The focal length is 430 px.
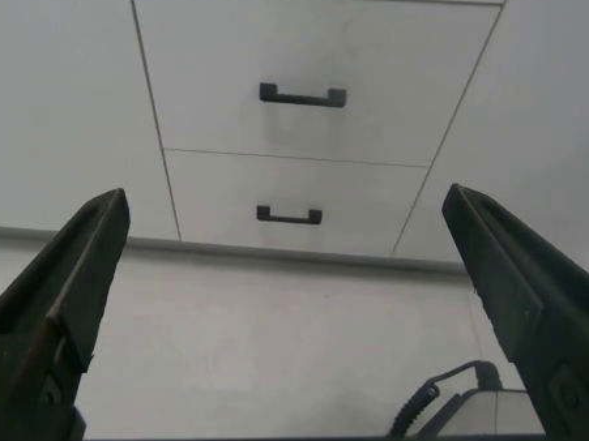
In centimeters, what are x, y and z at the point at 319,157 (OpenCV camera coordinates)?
(3.1, -8.3, 56.6)

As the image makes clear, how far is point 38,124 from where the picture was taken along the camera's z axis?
1.717ft

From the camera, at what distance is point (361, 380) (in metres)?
0.71

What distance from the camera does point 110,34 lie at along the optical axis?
0.43 metres

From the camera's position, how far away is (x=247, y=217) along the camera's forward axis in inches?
26.13

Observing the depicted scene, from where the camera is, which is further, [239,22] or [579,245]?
[579,245]

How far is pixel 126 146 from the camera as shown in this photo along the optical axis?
0.56 metres

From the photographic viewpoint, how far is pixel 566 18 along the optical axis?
1.395ft

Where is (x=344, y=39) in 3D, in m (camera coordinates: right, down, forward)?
(0.049, -0.183, 0.439)

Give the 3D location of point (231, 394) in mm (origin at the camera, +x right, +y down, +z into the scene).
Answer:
(-99, 275, 666)

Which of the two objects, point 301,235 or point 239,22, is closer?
point 239,22

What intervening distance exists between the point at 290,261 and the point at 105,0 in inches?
21.80

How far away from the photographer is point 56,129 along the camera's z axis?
1.742ft

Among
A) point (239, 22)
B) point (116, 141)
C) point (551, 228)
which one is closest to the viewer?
point (239, 22)

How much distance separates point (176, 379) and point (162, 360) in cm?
4.0

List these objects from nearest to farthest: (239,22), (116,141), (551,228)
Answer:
(239,22)
(116,141)
(551,228)

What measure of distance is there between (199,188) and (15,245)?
1.511 ft

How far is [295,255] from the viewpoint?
81.6 cm

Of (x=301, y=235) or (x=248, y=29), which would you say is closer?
(x=248, y=29)

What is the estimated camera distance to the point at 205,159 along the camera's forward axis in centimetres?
57.0

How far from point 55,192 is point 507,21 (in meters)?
0.62

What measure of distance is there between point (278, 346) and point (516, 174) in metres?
0.44

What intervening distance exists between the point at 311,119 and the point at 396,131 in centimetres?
10.4
